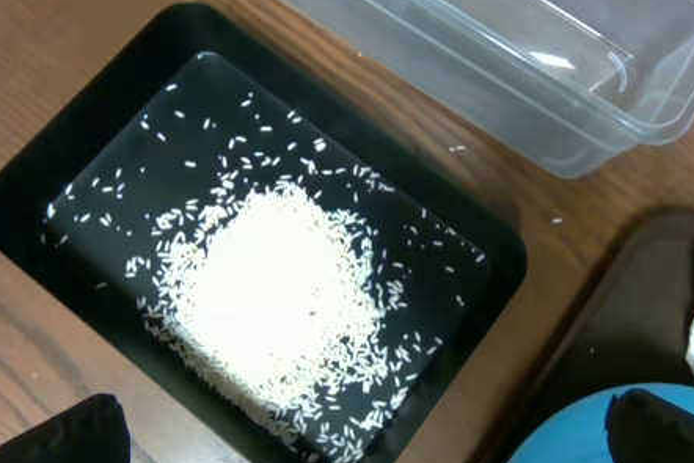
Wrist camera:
1. The black tray near x=69, y=154, relative to the gripper: left side or right side? Format: JSON
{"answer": "left"}
